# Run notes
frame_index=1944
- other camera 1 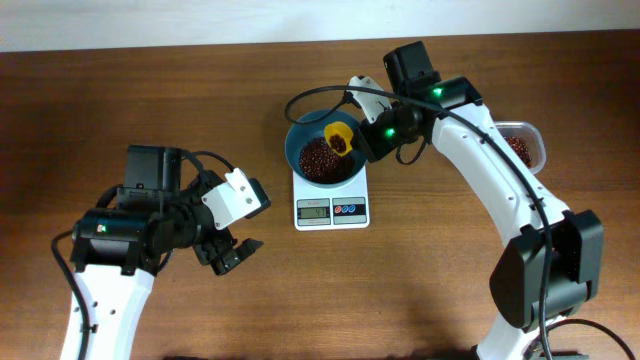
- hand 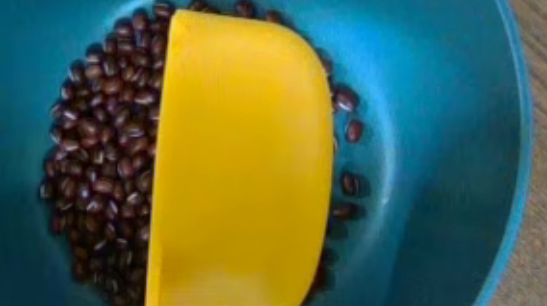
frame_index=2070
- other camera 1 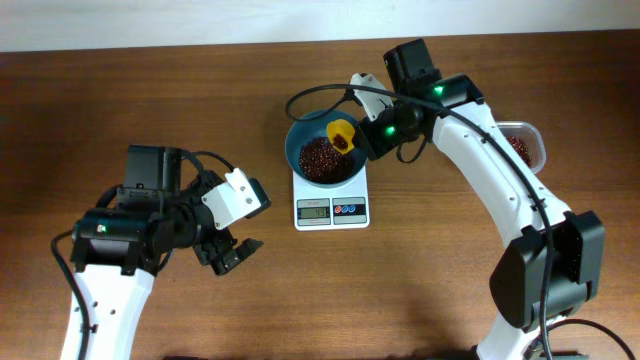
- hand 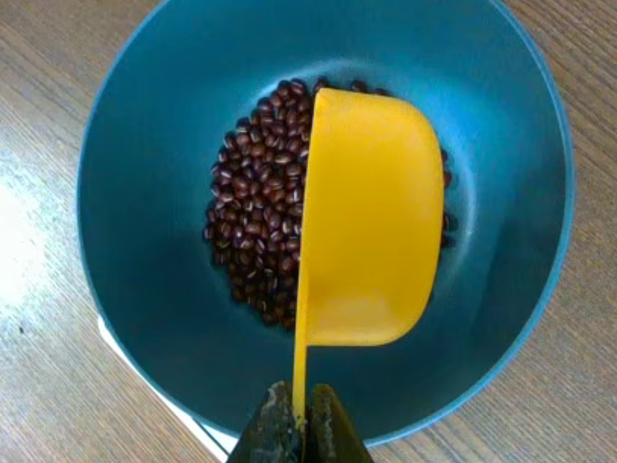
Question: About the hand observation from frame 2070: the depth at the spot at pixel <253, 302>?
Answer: approx. 223 mm

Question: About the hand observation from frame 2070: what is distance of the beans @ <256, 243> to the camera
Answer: approx. 222 mm

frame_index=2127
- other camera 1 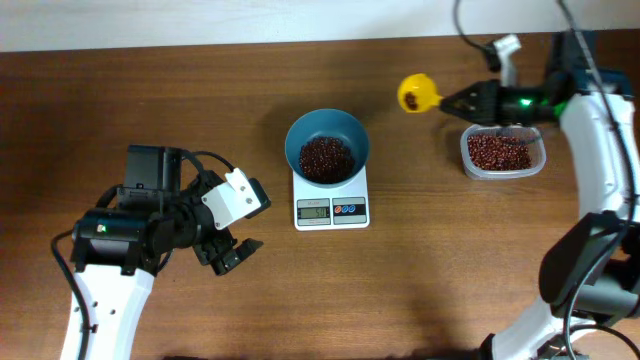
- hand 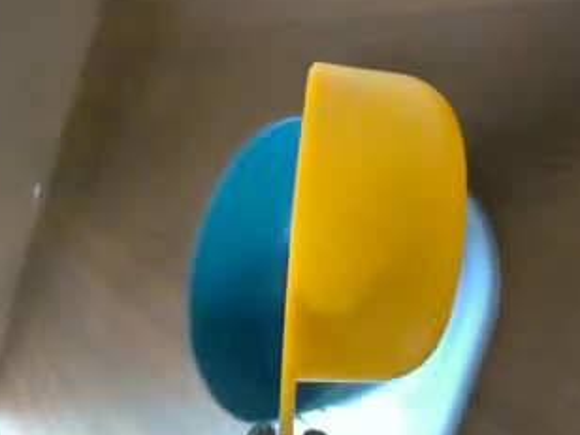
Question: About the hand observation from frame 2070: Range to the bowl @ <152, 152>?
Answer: approx. 206 mm

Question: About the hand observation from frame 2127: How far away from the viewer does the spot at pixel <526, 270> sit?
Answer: approx. 326 mm

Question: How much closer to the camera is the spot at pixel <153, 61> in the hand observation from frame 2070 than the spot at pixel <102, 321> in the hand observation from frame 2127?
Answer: 552 mm

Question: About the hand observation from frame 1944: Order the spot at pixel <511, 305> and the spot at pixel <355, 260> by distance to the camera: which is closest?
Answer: the spot at pixel <355, 260>

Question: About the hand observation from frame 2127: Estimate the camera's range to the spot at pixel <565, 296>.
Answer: approx. 306 mm

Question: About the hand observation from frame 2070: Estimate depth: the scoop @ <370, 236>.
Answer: approx. 102 mm

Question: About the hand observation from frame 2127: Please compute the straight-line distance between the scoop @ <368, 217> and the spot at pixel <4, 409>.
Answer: approx. 1017 mm

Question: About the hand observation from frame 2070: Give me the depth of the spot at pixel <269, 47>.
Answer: approx. 209 mm

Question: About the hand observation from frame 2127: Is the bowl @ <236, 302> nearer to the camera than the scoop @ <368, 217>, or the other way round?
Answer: the scoop

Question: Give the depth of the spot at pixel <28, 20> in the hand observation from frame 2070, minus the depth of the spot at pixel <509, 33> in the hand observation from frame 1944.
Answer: 174 mm

